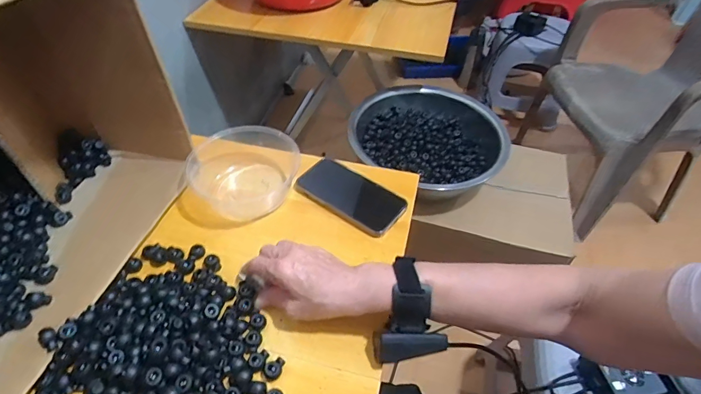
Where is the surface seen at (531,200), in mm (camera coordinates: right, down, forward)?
(395, 8, 893)

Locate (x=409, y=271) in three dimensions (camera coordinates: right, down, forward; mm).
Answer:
(57, 73, 399)

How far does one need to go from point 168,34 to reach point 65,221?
61.0cm

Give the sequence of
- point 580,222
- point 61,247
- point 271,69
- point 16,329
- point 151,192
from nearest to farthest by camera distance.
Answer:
point 16,329, point 61,247, point 151,192, point 580,222, point 271,69

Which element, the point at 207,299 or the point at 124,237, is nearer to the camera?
the point at 207,299

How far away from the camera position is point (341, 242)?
0.518m

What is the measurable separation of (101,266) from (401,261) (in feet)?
1.124

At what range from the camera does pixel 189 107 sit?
108.9 cm

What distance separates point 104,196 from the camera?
0.542 meters

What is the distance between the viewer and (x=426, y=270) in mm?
396

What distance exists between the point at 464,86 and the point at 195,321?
153.0 cm

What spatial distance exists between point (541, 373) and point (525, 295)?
1.163 feet

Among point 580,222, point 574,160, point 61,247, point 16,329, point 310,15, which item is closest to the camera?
point 16,329

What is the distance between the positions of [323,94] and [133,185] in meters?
0.793

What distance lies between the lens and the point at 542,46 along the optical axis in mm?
1273

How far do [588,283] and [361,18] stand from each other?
881 millimetres

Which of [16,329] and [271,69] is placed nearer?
[16,329]

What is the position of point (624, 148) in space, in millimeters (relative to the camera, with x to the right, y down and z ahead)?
(614, -110, 919)

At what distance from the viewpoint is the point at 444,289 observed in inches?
14.93

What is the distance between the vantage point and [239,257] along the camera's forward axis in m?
0.491

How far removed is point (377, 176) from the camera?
578 millimetres

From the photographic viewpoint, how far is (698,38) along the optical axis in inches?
41.17

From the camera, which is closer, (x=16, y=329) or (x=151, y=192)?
(x=16, y=329)
